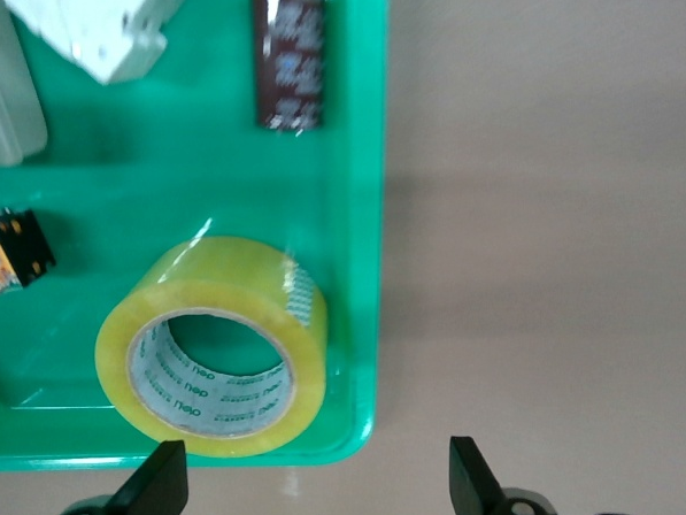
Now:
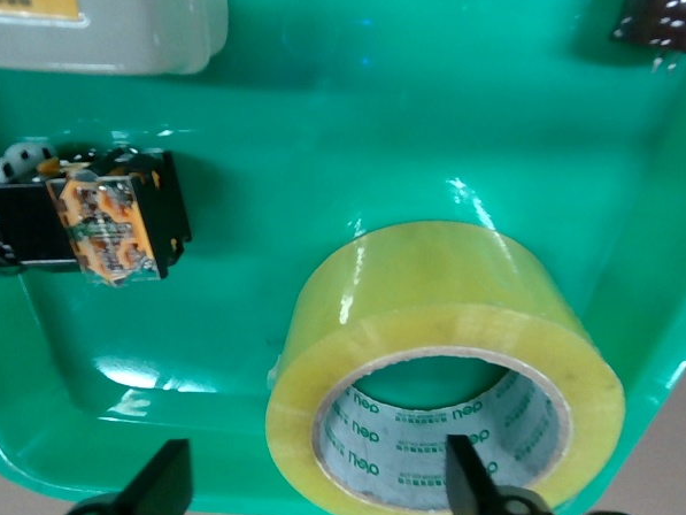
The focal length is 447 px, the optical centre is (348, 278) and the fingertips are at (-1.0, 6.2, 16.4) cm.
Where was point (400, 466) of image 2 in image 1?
[219, 410]
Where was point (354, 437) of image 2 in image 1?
[184, 392]
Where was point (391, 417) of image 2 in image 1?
[223, 382]
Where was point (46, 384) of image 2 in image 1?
out of view
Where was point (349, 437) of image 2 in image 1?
[180, 392]
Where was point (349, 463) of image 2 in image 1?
[174, 407]
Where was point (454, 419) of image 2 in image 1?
[267, 378]
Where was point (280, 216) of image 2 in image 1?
[113, 244]
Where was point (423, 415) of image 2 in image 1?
[248, 379]
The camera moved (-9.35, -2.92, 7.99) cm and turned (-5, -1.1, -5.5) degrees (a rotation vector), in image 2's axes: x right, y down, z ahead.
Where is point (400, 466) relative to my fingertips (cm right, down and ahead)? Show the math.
Match in image 1: (219, 410)
Lens distortion: small
With the camera's turn undone = (219, 410) rotated by (5, 1.1, 5.5) degrees = (221, 356)
Disparity in x = 221 − 400 = -179 px
Pixels from centre = 221 − 348 = -127 px
Depth = (focal length × move right − pixels from centre × move ahead) / disparity = (447 × (-9.35) − (-127) × 7.99) / (-179) = (-4179.45 − (-1014.73)) / (-179) = -3164.72 / (-179) = 17.7 cm
Right of the camera = (x − centre x) × depth / focal length = (400 − 348) × 17.7 / 447 = 2.1 cm
Down from the camera = (y − centre y) × depth / focal length = (466 − 278) × 17.7 / 447 = 7.4 cm
From the fingertips = (right, down, depth) − fingertips = (2.1, 7.4, 17.7) − (-1.0, 6.2, 16.4) = (3.1, 1.2, 1.3) cm
Is that point where the fingertips would close? maybe
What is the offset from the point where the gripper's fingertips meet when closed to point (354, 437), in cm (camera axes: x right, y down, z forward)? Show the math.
Match in image 1: (184, 392)
Lens distortion: small
With the camera's turn undone = (184, 392) rotated by (5, 1.1, 5.5) degrees = (188, 335)
Disparity in x = 188 − 354 = -166 px
Pixels from centre = 188 − 348 = -160 px
Depth = (focal length × move right − pixels from centre × move ahead) / disparity = (447 × (-9.35) − (-160) × 7.99) / (-166) = (-4179.45 − (-1278.4)) / (-166) = -2901.05 / (-166) = 17.5 cm
Right of the camera = (x − centre x) × depth / focal length = (354 − 348) × 17.5 / 447 = 0.2 cm
Down from the camera = (y − centre y) × depth / focal length = (437 − 278) × 17.5 / 447 = 6.2 cm
From the fingertips = (right, down, depth) − fingertips = (0.2, 6.2, 17.5) − (-1.0, 6.2, 16.4) = (1.2, 0.0, 1.1) cm
Is that point where the fingertips would close? maybe
